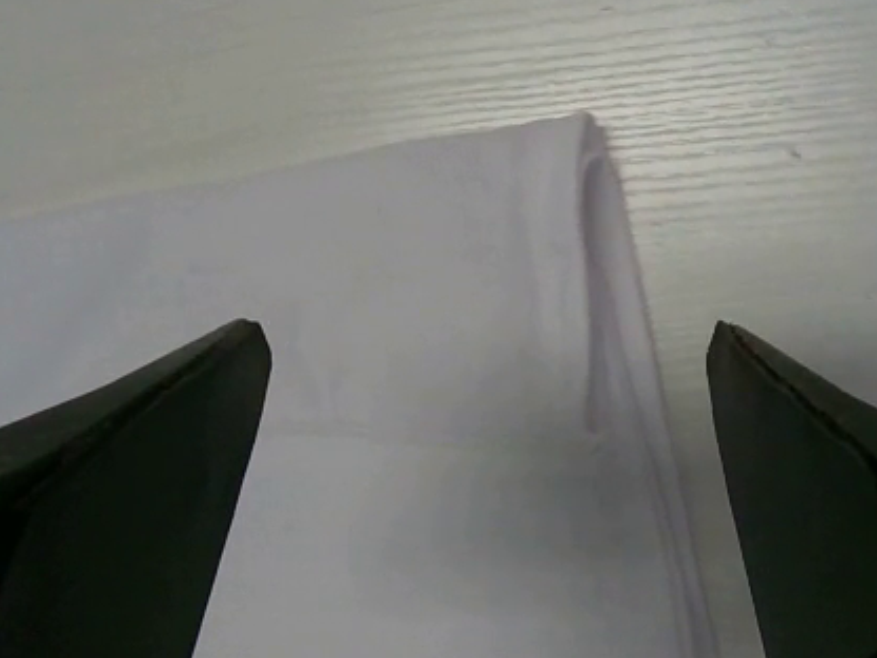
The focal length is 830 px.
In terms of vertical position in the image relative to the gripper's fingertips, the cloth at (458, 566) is further down.
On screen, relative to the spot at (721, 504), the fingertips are higher.
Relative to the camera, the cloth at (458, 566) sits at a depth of 256 mm.
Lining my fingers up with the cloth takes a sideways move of 13 mm left.
